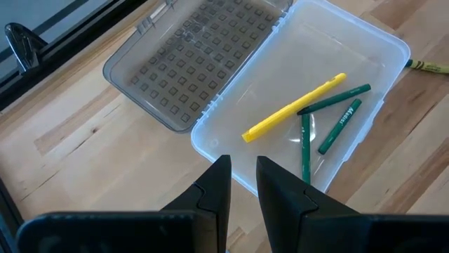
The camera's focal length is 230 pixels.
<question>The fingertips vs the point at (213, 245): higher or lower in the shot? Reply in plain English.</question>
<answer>In the shot, the fingertips appear higher than the point at (213, 245).</answer>
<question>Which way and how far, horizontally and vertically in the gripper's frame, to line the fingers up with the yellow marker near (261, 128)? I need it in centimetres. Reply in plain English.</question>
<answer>It's 3 cm to the right and 3 cm down.</answer>
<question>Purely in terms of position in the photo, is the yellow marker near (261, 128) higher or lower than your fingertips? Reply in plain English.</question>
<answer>The yellow marker near (261, 128) is higher in the photo.</answer>
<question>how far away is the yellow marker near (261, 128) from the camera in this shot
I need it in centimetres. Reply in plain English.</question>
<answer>About 24 cm.</answer>
